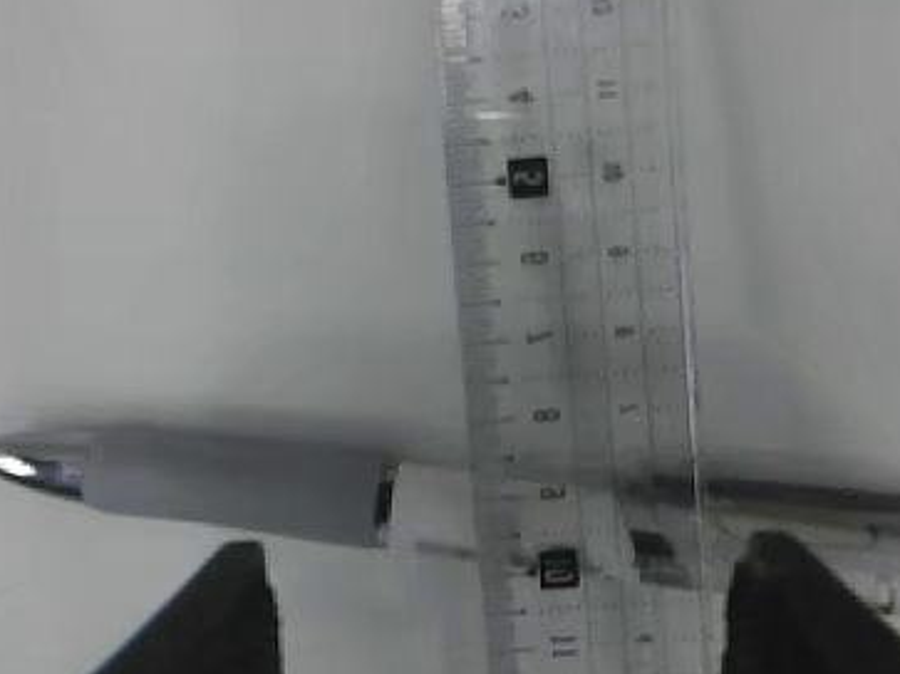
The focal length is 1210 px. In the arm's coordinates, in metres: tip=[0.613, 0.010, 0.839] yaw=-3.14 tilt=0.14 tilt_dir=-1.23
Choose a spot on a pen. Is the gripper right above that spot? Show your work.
Pen: at (450, 506)
Going straight down, the gripper lands at: (502, 428)
Offset right in the picture ≈ -0.006 m
Offset up in the picture ≈ -0.010 m
Picture right, in the arm's axes = (cos(yaw), sin(yaw)) = (cos(-3.14), sin(-3.14)) = (-1.000, -0.002)
Picture up, in the arm's axes = (-sin(yaw), cos(yaw)) = (0.002, -1.000)
Move = offset right · picture right + offset up · picture up = -0.006 · (-1.000, -0.002) + (-0.010) · (0.002, -1.000) = (0.006, 0.010) m
New position = tip + move = (0.613, 0.010) + (0.006, 0.010) = (0.619, 0.020) m
Distance to move = √(0.006² + 0.010²) = 0.012 m
Lined up (within 0.02 m)? 0.012 < 0.02, so yes
